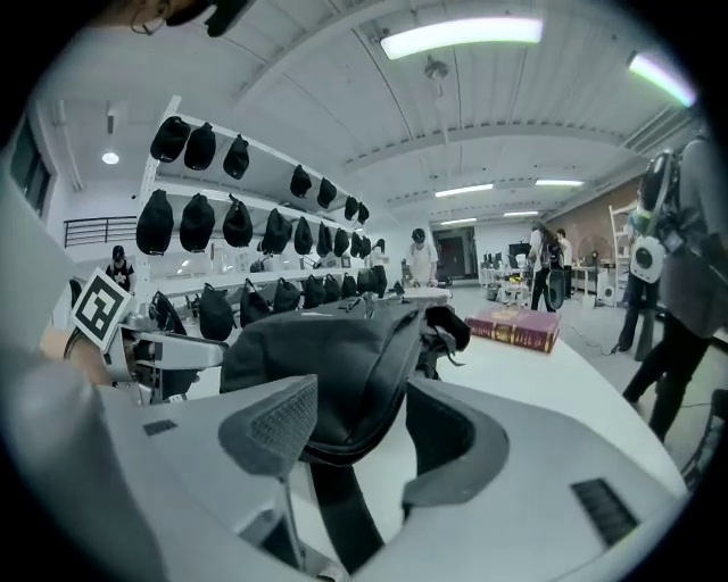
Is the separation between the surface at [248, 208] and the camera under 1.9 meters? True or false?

true

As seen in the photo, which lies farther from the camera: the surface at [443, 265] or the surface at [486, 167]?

the surface at [443, 265]

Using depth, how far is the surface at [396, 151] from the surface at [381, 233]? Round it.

about 3.2 meters

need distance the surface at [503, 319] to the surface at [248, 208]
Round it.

about 1.2 meters

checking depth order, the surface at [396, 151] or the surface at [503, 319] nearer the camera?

the surface at [503, 319]

